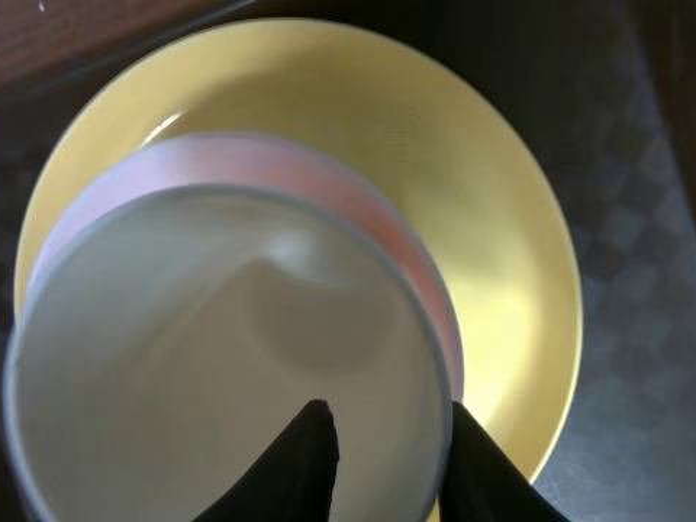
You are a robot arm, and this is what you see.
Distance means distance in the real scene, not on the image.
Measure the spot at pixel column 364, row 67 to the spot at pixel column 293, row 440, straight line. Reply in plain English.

Looks like 113 millimeters.

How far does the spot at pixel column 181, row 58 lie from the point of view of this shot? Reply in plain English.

Close to 151 millimeters.

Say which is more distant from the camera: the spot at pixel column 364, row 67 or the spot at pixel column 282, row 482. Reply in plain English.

Farther: the spot at pixel column 364, row 67

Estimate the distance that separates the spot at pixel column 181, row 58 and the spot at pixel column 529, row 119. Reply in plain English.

I get 113 millimeters.

